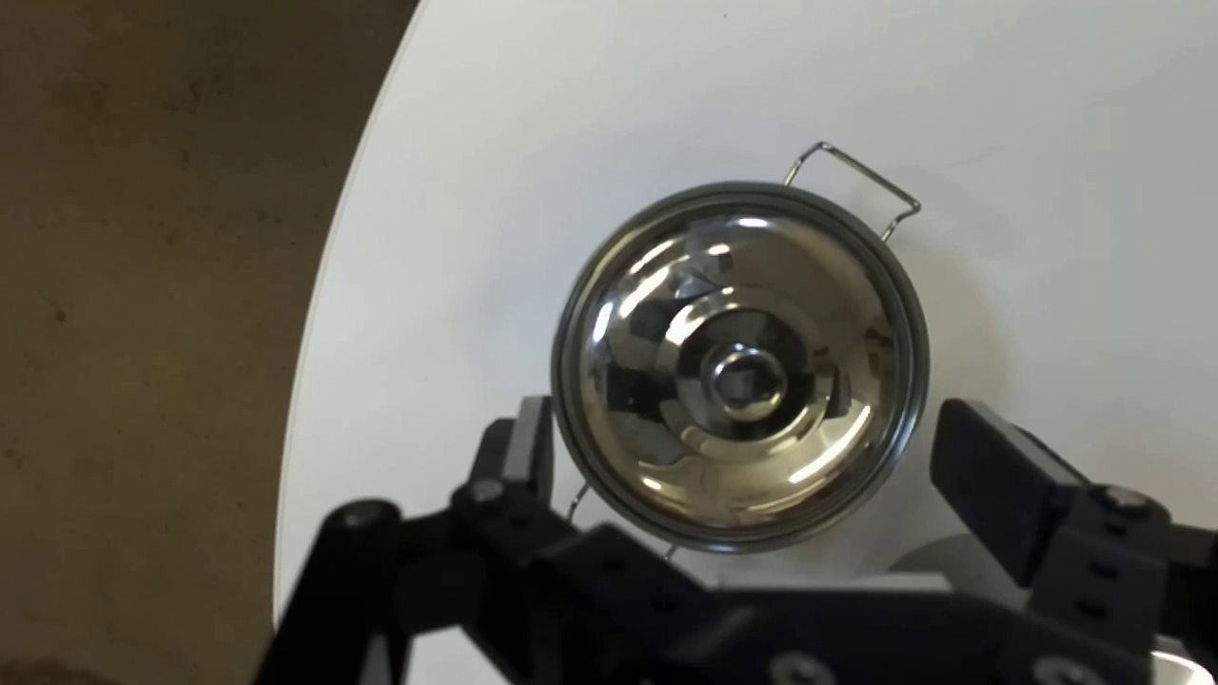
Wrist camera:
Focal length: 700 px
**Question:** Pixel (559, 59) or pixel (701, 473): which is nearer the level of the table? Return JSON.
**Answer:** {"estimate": "pixel (559, 59)"}

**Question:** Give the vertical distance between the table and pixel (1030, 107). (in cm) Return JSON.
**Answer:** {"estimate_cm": 0.0}

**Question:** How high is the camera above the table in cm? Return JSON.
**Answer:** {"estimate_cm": 22.8}

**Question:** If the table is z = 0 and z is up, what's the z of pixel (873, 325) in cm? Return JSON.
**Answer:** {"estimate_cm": 4.2}

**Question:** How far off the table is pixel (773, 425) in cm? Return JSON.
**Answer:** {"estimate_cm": 4.5}

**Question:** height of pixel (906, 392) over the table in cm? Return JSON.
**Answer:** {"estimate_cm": 4.4}

